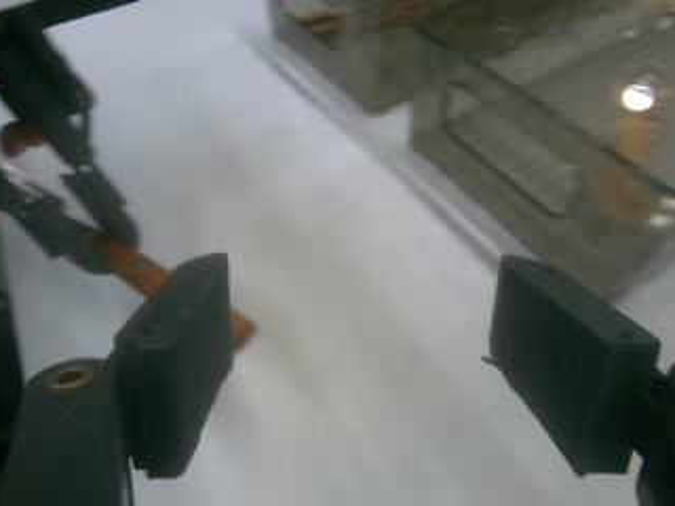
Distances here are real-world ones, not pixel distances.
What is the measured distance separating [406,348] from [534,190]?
123mm

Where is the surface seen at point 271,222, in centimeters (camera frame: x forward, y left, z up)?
(26.1, 3.8, 1.7)

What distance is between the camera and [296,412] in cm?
19.7

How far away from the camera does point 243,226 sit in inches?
10.26

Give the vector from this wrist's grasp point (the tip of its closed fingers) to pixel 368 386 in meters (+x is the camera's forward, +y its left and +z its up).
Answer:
(0.089, -0.009, -0.050)

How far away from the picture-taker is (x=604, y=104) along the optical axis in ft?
0.995

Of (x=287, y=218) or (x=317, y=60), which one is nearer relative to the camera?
(x=287, y=218)

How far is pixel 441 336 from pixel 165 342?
0.549 ft

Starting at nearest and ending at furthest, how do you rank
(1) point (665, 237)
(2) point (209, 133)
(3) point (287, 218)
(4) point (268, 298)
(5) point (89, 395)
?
1. (5) point (89, 395)
2. (1) point (665, 237)
3. (4) point (268, 298)
4. (3) point (287, 218)
5. (2) point (209, 133)

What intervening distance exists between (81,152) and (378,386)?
0.163m

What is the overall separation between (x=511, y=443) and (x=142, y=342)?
0.547ft

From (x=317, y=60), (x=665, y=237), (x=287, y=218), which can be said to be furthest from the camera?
(x=317, y=60)

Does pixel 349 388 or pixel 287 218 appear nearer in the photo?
pixel 349 388

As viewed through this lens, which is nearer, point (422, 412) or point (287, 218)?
point (422, 412)

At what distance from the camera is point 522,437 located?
18.6 cm

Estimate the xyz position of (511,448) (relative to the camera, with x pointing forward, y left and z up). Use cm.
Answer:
(18.4, -6.9, -7.8)

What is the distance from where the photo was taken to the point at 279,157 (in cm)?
29.3

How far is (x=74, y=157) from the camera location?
18.9 centimetres

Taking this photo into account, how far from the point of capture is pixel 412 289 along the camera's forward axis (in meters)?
0.230

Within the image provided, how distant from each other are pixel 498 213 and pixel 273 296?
0.125m

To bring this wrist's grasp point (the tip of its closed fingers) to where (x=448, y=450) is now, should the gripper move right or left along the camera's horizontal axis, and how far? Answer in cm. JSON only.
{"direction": "right", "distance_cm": 4.0}

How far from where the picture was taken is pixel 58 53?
176 millimetres

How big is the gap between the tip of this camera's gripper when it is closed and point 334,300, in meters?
0.117

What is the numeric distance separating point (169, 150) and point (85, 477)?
11.25 inches

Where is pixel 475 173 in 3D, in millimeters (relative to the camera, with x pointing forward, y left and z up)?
(245, -73, 42)

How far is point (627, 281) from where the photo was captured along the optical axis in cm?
20.2

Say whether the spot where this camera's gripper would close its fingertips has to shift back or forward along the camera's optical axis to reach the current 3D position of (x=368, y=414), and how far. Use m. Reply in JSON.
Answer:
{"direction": "forward", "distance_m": 0.082}
